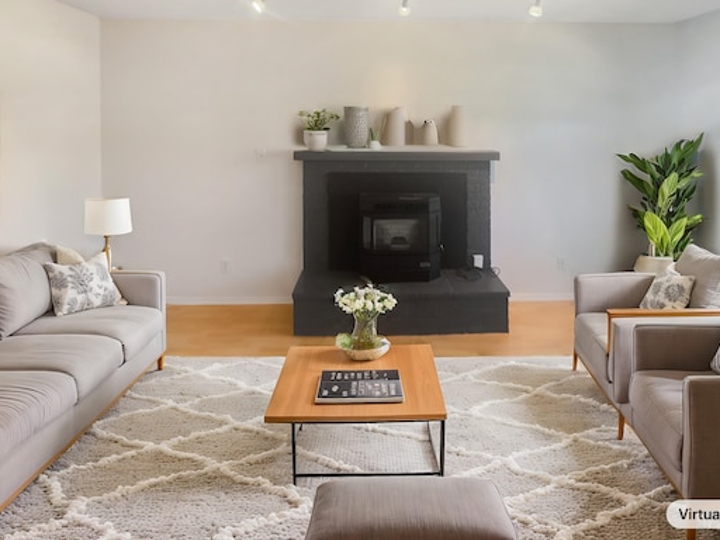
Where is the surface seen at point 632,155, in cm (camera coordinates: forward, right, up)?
(781, 230, 97)

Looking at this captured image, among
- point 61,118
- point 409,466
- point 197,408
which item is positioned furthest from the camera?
point 61,118

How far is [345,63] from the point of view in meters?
7.83

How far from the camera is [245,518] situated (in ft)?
12.2

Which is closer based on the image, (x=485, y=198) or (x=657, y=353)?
(x=657, y=353)

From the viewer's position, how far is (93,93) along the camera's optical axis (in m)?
7.67

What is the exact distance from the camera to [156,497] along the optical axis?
394cm

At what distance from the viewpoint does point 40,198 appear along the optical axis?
649cm

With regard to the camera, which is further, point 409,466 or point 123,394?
point 123,394

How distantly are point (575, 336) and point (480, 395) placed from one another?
2.66 ft

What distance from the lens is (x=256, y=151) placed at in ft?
26.0

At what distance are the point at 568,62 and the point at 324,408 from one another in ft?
16.1

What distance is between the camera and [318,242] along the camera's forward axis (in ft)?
25.9

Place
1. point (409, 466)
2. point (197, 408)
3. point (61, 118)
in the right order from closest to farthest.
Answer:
point (409, 466), point (197, 408), point (61, 118)

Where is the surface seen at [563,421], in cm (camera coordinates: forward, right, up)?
(487, 107, -80)

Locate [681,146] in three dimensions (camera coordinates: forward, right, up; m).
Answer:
(7.75, 2.70, 1.03)

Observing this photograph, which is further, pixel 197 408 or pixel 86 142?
pixel 86 142

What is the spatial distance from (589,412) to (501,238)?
3247 millimetres

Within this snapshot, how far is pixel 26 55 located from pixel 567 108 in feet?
14.3

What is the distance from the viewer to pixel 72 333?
16.8 feet

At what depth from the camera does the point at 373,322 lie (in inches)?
190

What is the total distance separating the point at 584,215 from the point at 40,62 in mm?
4569

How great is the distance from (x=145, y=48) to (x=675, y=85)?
4515 millimetres
